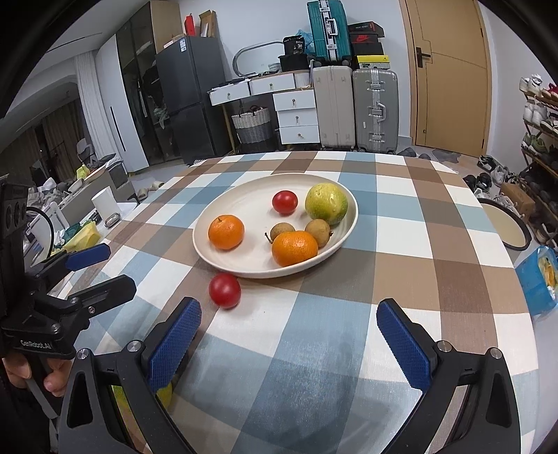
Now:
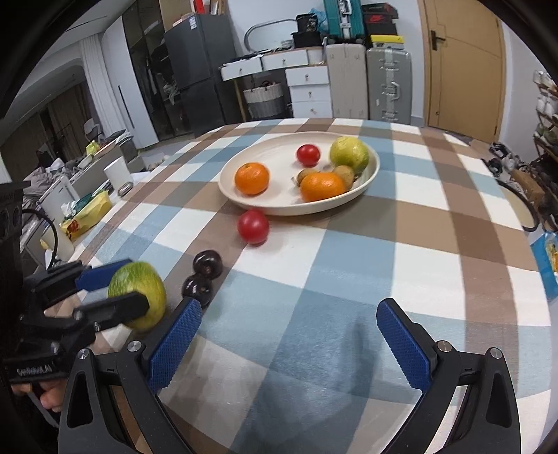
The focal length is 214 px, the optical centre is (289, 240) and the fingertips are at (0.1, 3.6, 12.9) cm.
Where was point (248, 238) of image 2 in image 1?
[219, 302]
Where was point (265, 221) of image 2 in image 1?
[236, 285]
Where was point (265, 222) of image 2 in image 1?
[236, 287]
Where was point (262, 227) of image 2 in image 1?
[233, 292]
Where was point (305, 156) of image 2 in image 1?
[281, 204]
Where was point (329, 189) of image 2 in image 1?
[301, 252]
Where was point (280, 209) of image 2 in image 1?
[251, 273]
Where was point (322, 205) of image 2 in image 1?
[294, 268]
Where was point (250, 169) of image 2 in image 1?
[223, 224]
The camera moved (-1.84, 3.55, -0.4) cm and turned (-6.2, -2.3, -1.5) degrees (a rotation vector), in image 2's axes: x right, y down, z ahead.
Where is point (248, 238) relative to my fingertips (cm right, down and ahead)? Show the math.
Same point in image 1: (219, 302)
Lens distortion: too large to triangulate
Estimated depth: about 18.0 cm
Right of the camera = (x - centre x) * depth / focal length = (248 - 289) * 18.0 / 214 = -3.4 cm
Down from the camera = (y - centre y) * depth / focal length = (238 - 240) * 18.0 / 214 = -0.2 cm
From the fingertips = (right, down, depth) - fingertips = (-3.4, -0.2, 18.0) - (0.1, 3.6, 12.9) = (-3.5, -3.8, 5.1) cm
If I closed now, would that point be between the fingertips? no
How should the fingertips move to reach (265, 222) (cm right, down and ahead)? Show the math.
Same point in image 1: (236, 287)
Lens distortion: small
With the camera's turn undone = (236, 287) rotated by (6.2, 2.3, 1.5) degrees = (245, 262)
Shift in y = 262 - 222 = 40 px
Pixels from centre = 262 - 240 = 22 px
Depth = (focal length * move down - pixels from centre * move ahead) / shift = (214 * 3.55 - 22 * (-0.4)) / 40 = (759.7 - (-8.8)) / 40 = 768.5 / 40 = 19.2 cm
Right of the camera = (x - centre x) * depth / focal length = (265 - 289) * 19.2 / 214 = -2.2 cm
Down from the camera = (y - centre y) * depth / focal length = (222 - 240) * 19.2 / 214 = -1.6 cm
From the fingertips = (right, down, depth) - fingertips = (-2.2, -1.6, 19.2) - (0.1, 3.6, 12.9) = (-2.3, -5.2, 6.3) cm
If I closed now, would that point be between the fingertips? no
